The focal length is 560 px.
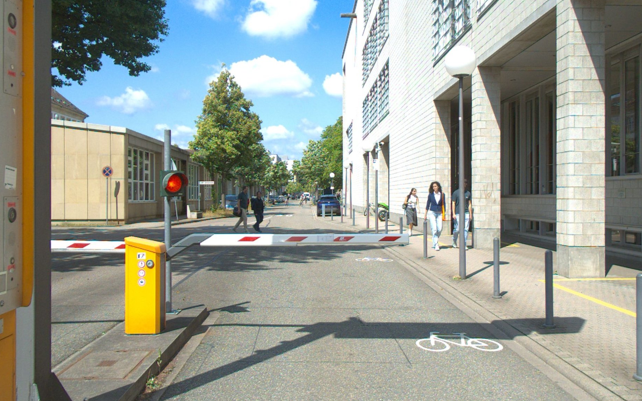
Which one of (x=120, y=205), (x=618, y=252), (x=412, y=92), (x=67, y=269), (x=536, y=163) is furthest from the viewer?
(x=120, y=205)

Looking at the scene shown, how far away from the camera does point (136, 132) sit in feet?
105

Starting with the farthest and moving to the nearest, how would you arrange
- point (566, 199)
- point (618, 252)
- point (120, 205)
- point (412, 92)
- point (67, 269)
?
point (120, 205) > point (412, 92) > point (618, 252) > point (67, 269) > point (566, 199)

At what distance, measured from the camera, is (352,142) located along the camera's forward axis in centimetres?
6048

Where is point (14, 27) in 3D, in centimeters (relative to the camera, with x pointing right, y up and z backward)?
(-134, 72, -246)

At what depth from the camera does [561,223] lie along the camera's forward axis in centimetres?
1026

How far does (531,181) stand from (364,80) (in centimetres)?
2977

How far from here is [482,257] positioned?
13.2 meters

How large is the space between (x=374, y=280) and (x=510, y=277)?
2377mm

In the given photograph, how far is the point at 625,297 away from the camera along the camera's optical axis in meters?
8.00

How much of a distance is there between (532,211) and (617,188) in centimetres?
517

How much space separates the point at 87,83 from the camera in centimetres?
1926

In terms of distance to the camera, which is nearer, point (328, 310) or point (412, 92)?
point (328, 310)

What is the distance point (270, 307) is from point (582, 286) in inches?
196

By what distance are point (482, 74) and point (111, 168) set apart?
2182cm

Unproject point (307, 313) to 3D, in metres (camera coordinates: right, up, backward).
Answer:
(-0.18, -1.40, -7.29)

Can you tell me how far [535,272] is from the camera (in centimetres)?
1041

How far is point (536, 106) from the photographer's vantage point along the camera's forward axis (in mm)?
18840

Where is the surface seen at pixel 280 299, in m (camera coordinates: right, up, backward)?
(-0.58, -1.36, -8.15)

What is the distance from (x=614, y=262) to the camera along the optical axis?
11.8 metres

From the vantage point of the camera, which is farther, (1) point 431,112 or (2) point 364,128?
(2) point 364,128

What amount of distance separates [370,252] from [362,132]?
109ft

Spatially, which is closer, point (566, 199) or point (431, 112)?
point (566, 199)
